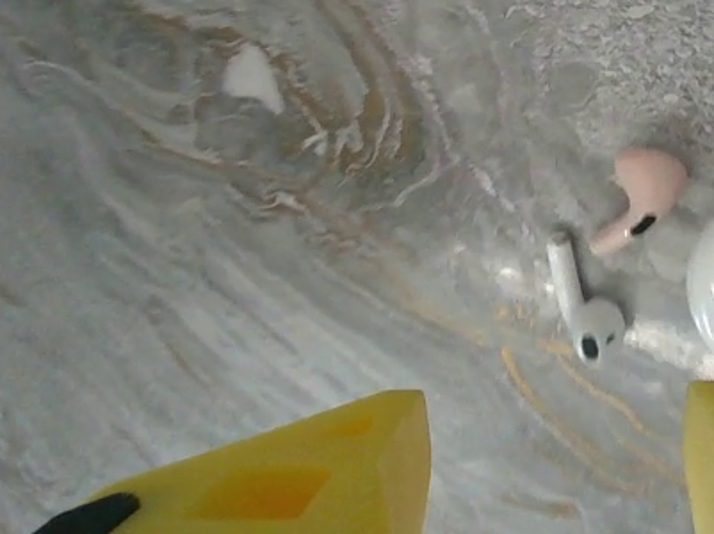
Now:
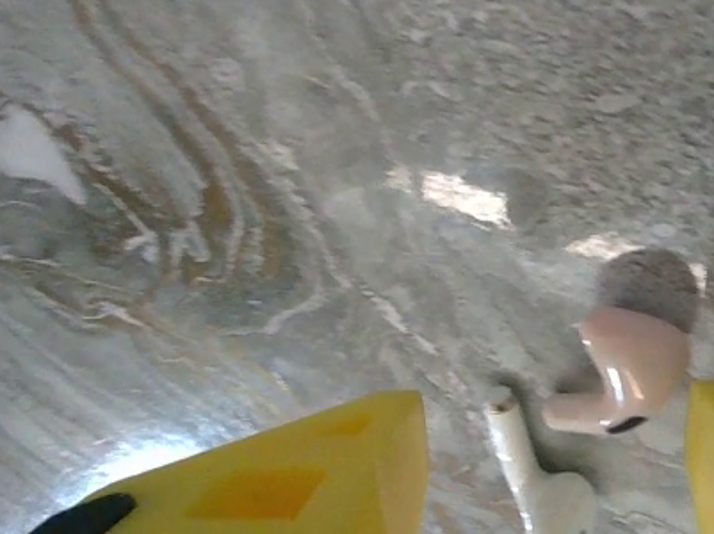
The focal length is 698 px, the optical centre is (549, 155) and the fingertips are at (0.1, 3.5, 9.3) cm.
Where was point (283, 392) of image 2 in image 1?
[400, 256]
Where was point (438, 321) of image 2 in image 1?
[518, 183]
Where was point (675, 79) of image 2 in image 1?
out of view
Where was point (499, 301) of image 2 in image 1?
[561, 164]
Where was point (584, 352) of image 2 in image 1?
[617, 194]
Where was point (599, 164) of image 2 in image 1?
[629, 54]
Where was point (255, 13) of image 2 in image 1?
out of view
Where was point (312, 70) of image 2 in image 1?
[451, 3]
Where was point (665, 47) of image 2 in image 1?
out of view
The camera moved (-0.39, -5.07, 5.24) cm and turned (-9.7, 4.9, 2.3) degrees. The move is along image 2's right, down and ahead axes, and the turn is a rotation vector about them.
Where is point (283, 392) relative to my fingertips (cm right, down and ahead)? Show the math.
In image 1: (400, 256)
Lens distortion: small
Without the rotation = (400, 256) rotated by (9.7, -4.9, -2.3) degrees = (340, 145)
Parallax in y = 145 - 392 = -247 px
Pixels from centre = 145 - 155 = -10 px
Depth = (focal length * move down - pixels from centre * move ahead) / parallax = (698 * (-5.07) - (-10) * 5.24) / (-247) = (-3538.86 - (-52.4)) / (-247) = -3486.46 / (-247) = 14.1 cm
Right of the camera = (x - centre x) * depth / focal length = (283 - 549) * 14.1 / 698 = -5.4 cm
Down from the camera = (y - centre y) * depth / focal length = (392 - 155) * 14.1 / 698 = 4.8 cm
Offset = (right, down, depth) - fingertips = (-5.4, 4.8, 14.1) - (0.1, 3.5, 9.3) = (-5.5, 1.3, 4.8) cm
Would the fingertips close on that exact spot? no
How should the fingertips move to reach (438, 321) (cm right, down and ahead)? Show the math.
In image 1: (518, 183)
Lens distortion: small
Without the rotation = (518, 183) rotated by (9.7, -4.9, -2.3) degrees = (456, 66)
Parallax in y = 66 - 321 = -255 px
Pixels from centre = 66 - 155 = -89 px
Depth = (focal length * move down - pixels from centre * move ahead) / parallax = (698 * (-5.07) - (-89) * 5.24) / (-255) = (-3538.86 - (-466.36)) / (-255) = -3072.5 / (-255) = 12.0 cm
Right of the camera = (x - centre x) * depth / focal length = (438 - 549) * 12.0 / 698 = -1.9 cm
Down from the camera = (y - centre y) * depth / focal length = (321 - 155) * 12.0 / 698 = 2.9 cm
Offset = (right, down, depth) - fingertips = (-1.9, 2.9, 12.0) - (0.1, 3.5, 9.3) = (-2.0, -0.6, 2.7) cm
Would the fingertips close on that exact spot? no
